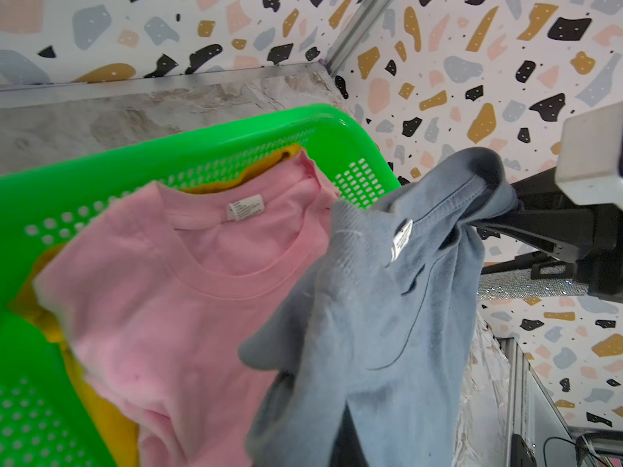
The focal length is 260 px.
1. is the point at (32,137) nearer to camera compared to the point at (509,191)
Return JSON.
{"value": false}
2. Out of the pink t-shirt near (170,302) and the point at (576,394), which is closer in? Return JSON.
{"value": "pink t-shirt near (170,302)"}
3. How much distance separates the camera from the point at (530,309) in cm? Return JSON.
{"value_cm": 55.4}
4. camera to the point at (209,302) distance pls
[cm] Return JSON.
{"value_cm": 18.0}
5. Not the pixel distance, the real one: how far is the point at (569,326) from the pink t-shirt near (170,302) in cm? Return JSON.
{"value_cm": 73.2}
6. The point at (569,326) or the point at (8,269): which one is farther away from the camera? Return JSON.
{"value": "point at (569,326)"}
